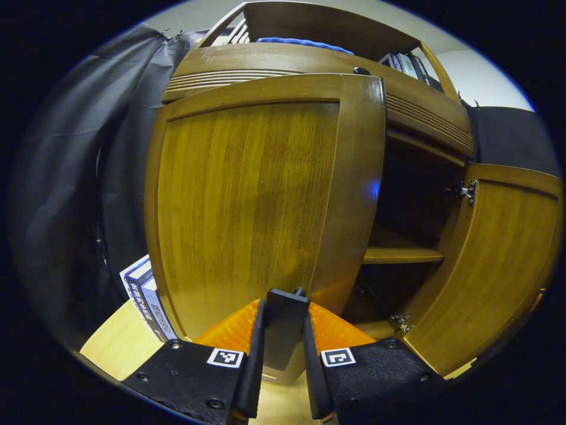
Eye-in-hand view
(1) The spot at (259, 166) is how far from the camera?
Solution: 13.9cm
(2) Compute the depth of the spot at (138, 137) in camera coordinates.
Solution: 45.6cm
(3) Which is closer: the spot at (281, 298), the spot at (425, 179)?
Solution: the spot at (281, 298)
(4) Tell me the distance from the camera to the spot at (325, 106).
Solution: 11.1cm
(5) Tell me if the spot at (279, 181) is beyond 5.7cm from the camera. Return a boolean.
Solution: true
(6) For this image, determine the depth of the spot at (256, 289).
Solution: 16.2cm
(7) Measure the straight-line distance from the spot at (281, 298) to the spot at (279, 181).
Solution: 9.2cm
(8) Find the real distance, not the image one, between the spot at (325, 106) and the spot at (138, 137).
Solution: 66.2cm
